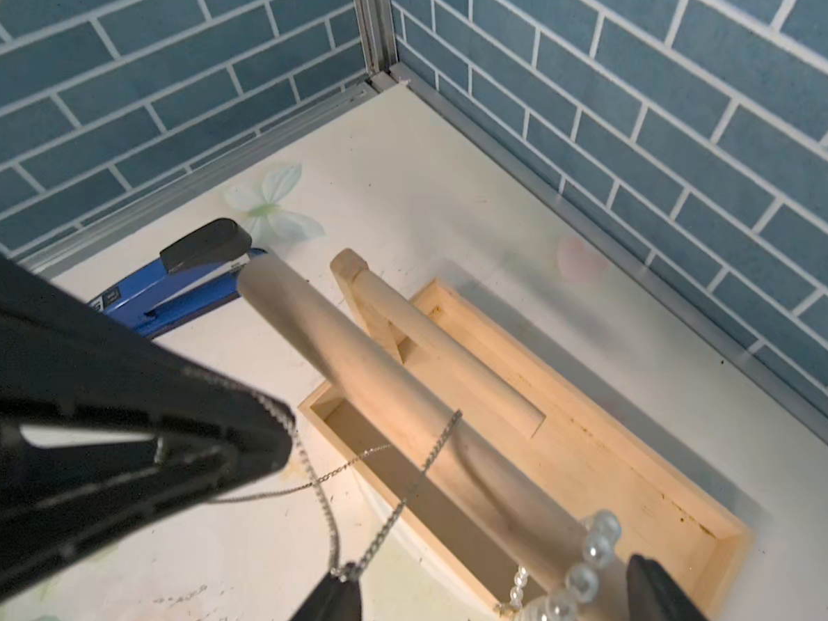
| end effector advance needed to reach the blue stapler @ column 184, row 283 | 30.1 centimetres |
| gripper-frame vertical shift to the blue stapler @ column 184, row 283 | down by 6.7 centimetres |
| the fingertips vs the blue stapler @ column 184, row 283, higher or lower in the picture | lower |
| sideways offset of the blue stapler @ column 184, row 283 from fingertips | left by 25.4 centimetres |
